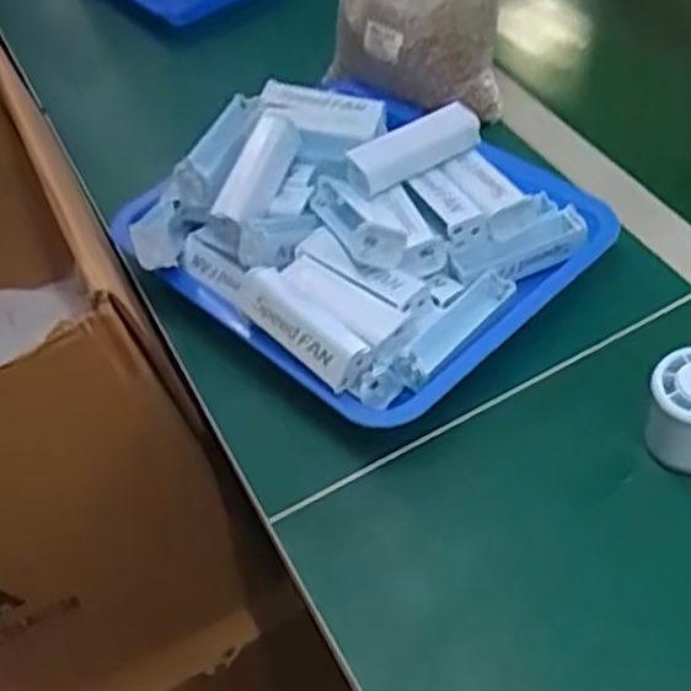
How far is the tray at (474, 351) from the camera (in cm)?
60.5
